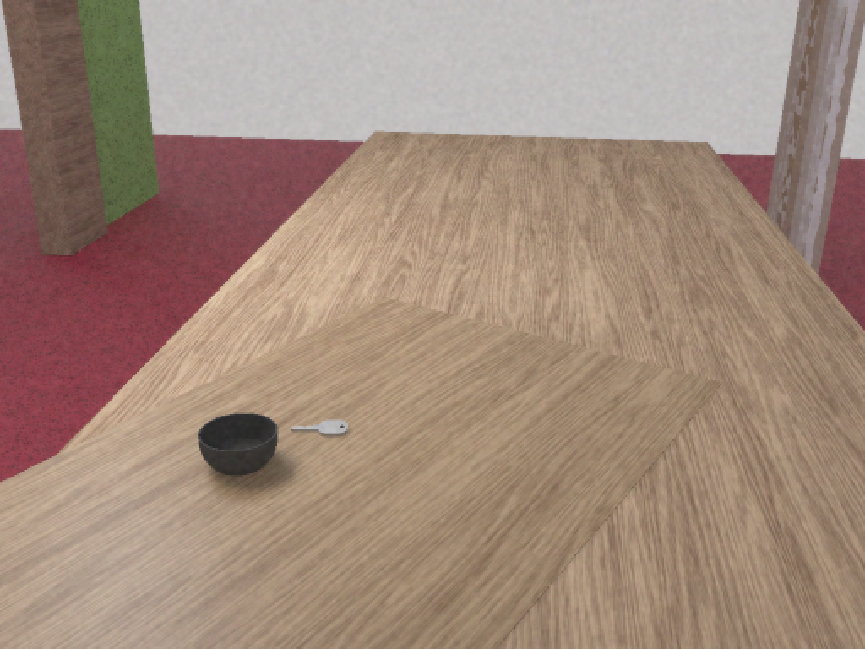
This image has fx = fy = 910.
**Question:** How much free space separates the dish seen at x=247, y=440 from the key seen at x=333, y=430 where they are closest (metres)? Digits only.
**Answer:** 0.032

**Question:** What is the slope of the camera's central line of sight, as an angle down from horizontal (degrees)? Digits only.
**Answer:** 22

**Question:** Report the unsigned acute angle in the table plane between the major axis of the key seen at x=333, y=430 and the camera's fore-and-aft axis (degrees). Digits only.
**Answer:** 88

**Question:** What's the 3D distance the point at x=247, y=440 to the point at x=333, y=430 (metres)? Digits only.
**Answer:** 0.072

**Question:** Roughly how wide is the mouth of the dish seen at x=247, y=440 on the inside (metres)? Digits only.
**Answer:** 0.058

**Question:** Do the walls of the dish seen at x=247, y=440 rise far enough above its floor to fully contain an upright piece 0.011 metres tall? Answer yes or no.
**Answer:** Yes.

